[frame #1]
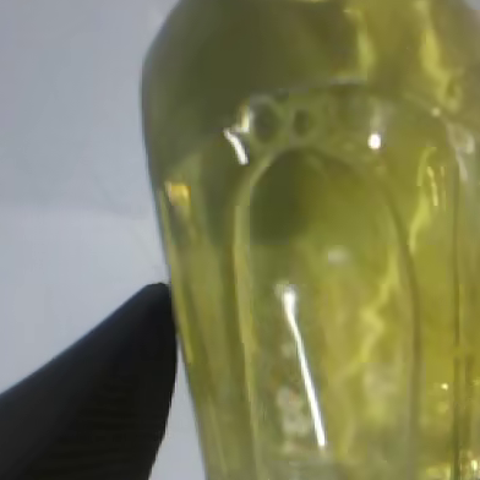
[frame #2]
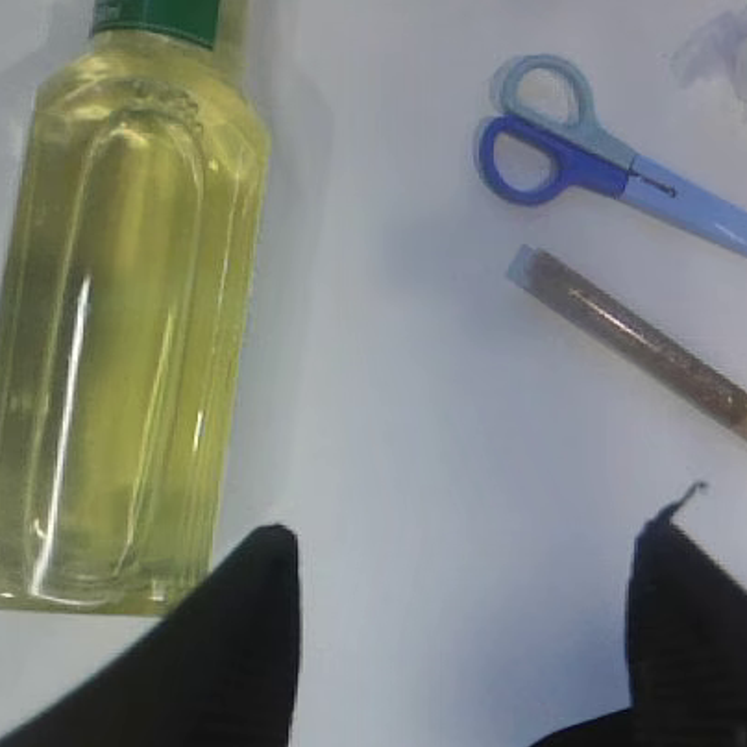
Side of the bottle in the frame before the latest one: right.
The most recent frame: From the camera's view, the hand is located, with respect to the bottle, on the right.
